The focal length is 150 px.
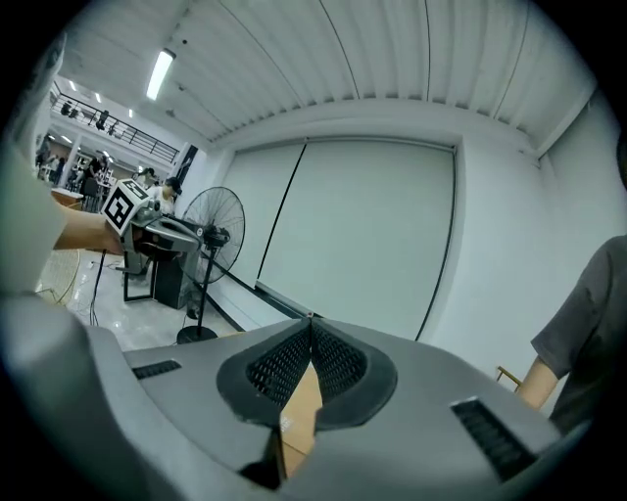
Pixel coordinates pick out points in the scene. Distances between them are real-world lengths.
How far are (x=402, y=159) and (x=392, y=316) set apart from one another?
1.468 metres

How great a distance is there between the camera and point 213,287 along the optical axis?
1812 mm

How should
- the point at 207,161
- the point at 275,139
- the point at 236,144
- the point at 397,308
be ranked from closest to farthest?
the point at 397,308 < the point at 275,139 < the point at 236,144 < the point at 207,161

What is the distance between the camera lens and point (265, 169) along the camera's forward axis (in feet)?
6.570

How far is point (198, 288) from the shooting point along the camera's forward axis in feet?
6.281

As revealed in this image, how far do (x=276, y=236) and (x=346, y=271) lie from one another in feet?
2.933

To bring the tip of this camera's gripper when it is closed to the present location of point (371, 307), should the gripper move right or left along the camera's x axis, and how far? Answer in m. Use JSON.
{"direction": "right", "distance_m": 0.497}

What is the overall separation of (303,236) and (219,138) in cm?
320.9

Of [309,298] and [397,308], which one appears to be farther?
[309,298]

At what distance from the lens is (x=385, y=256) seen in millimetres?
1175

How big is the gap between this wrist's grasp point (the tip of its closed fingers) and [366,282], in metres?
1.218

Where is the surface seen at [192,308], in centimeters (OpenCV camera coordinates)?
(-147.3, 75.2, 141.1)

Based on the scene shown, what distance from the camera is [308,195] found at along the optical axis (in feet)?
5.236

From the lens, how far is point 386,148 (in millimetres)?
1295

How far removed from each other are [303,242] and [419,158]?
4.835 ft

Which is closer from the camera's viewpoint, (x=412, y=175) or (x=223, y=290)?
(x=412, y=175)

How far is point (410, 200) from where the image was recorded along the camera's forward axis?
114.2 centimetres

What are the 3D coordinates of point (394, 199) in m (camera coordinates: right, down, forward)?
(0.727, -0.433, 1.208)

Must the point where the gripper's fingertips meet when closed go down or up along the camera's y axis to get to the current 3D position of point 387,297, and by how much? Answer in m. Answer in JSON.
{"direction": "down", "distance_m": 0.373}

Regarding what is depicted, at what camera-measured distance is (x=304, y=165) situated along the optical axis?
1698 mm

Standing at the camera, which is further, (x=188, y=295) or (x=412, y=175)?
(x=188, y=295)

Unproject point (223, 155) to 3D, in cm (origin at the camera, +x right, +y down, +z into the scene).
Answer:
(-179.9, -183.3, 239.2)

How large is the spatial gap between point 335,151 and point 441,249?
4.907 feet

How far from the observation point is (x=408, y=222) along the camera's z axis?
1.132 m

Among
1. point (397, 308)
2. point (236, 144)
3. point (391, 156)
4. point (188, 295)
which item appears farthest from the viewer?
point (236, 144)

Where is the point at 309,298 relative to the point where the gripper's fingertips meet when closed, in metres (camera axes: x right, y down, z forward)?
(-0.043, 0.461, 1.295)

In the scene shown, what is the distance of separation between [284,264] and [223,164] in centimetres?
249.9
